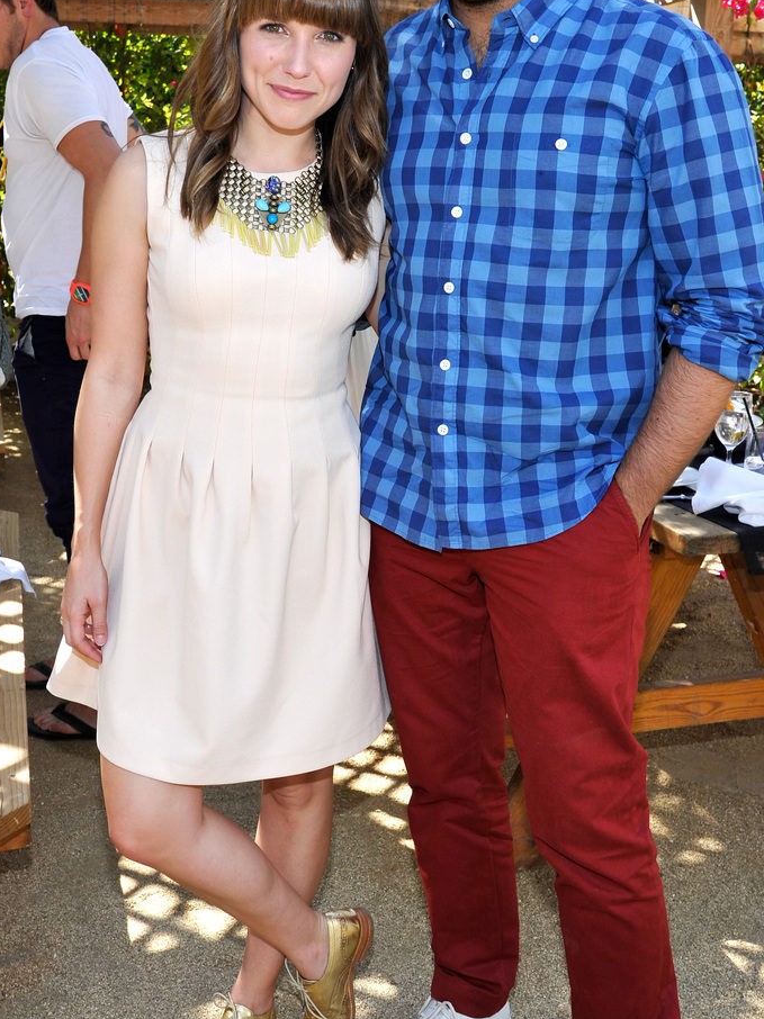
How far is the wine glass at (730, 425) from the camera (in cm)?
409.4
